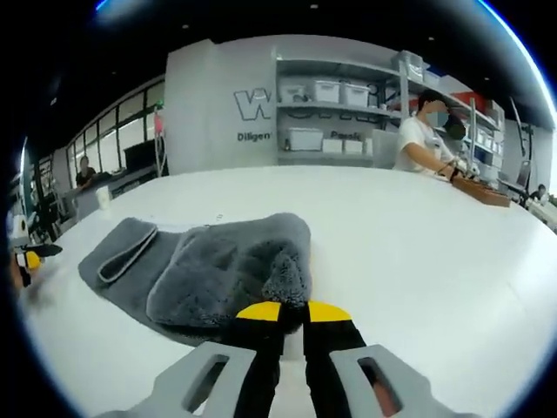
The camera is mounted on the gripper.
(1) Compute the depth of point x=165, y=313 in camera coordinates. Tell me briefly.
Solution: Looks like 0.12 metres.
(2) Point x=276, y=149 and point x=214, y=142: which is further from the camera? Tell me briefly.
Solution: Farther: point x=214, y=142
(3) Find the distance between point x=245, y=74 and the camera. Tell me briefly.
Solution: 1.96 metres, roughly.
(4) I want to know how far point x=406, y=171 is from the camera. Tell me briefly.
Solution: It's 1.04 metres away.
